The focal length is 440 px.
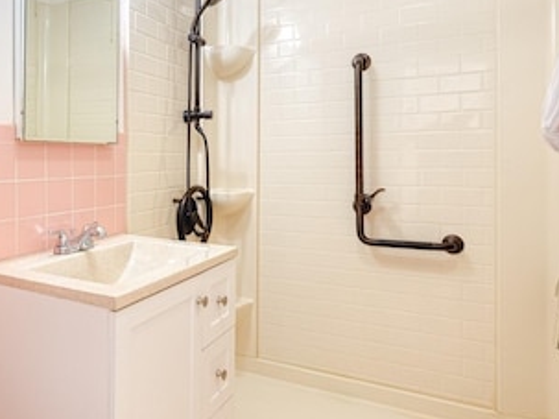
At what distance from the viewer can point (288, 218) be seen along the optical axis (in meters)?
2.46

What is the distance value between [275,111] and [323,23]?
511mm

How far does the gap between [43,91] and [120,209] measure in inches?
24.2

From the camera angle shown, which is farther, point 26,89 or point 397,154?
point 397,154

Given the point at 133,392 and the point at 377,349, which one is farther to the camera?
the point at 377,349

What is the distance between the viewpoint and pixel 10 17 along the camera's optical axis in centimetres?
116

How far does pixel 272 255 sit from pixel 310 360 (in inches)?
22.4

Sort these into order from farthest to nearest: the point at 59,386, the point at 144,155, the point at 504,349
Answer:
the point at 504,349
the point at 144,155
the point at 59,386

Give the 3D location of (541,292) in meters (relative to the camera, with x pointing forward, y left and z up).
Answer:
(2.21, -1.05, -0.32)

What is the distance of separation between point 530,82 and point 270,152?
1.17 m

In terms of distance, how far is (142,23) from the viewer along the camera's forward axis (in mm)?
1814

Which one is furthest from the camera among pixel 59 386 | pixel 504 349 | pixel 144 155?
pixel 504 349

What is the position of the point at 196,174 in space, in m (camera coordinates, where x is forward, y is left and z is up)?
(2.36, 0.48, 0.20)

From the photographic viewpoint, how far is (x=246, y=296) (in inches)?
101

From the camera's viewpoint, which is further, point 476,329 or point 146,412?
point 476,329

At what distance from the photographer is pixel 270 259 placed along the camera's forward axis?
2.51 m

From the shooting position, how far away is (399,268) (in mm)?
2353

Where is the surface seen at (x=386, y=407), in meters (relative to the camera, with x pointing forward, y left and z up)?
(2.41, -0.46, -0.92)

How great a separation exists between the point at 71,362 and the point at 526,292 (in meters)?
1.92

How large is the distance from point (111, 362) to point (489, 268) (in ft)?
5.84

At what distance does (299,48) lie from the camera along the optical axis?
2.33 m

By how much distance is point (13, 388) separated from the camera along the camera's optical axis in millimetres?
1106

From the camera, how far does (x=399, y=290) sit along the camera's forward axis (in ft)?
7.76
